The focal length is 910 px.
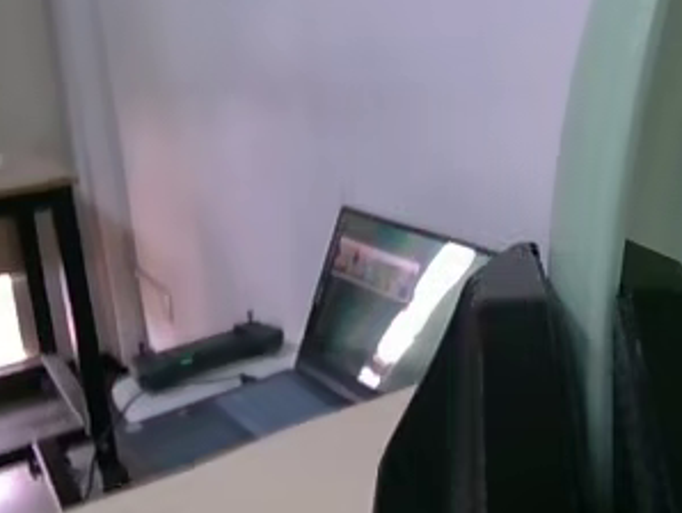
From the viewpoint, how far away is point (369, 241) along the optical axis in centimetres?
105.4

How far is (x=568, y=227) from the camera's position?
77 mm

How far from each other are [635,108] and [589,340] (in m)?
0.019

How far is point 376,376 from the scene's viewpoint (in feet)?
3.251

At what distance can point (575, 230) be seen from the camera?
0.248 ft

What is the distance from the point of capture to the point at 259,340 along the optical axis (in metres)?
1.178

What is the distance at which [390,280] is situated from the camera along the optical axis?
100.9cm

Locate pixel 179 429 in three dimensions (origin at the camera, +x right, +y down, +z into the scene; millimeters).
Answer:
(-168, 184, 1018)

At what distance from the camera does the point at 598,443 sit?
7.1 centimetres

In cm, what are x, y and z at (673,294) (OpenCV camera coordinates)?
(2.7, 0.3, 7.2)

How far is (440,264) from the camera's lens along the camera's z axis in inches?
37.48

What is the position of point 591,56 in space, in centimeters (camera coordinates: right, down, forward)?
(2.2, -1.8, 7.8)

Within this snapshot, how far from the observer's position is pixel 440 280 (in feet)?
3.107
